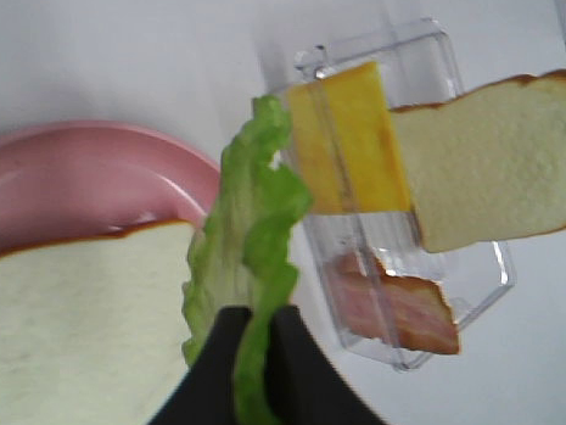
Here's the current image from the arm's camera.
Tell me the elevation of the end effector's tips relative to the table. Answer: 7.2 in
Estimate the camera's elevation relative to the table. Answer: 11.1 in
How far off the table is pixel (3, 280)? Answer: 1.0 in
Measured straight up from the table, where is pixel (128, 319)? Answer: 1.1 in
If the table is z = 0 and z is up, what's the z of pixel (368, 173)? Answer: 2.7 in
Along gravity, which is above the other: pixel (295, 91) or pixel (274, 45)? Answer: pixel (295, 91)
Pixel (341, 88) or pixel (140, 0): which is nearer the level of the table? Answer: pixel (140, 0)
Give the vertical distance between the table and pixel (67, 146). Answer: 0.8 in
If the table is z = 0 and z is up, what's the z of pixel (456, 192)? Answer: 1.8 in
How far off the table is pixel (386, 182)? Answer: 3.1 in
